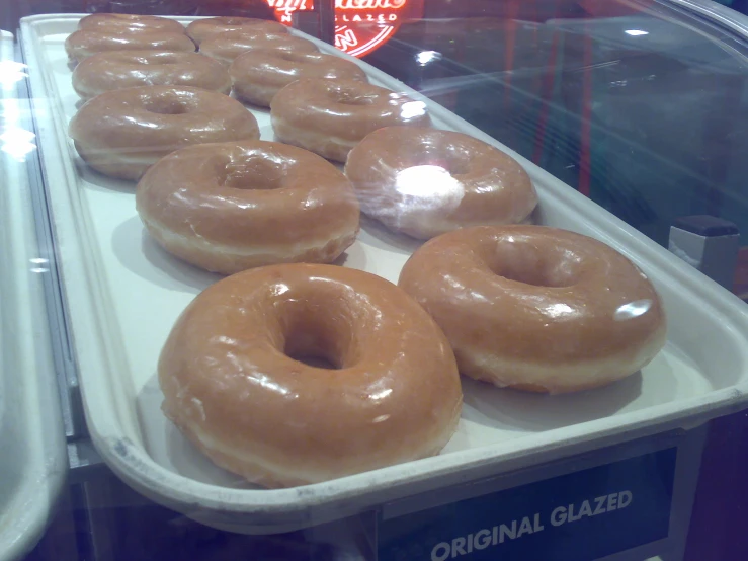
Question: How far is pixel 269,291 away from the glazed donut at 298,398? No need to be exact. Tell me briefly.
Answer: That's roughly 5 cm.

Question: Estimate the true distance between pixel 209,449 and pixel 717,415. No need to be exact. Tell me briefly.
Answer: ~16 cm

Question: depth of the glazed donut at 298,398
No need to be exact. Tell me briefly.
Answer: Depth: 32 cm.

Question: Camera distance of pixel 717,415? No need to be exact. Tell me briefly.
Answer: About 33 cm from the camera.

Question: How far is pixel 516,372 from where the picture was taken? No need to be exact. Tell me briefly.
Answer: Its depth is about 36 cm.

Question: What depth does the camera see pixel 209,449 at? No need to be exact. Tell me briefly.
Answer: About 32 cm from the camera.

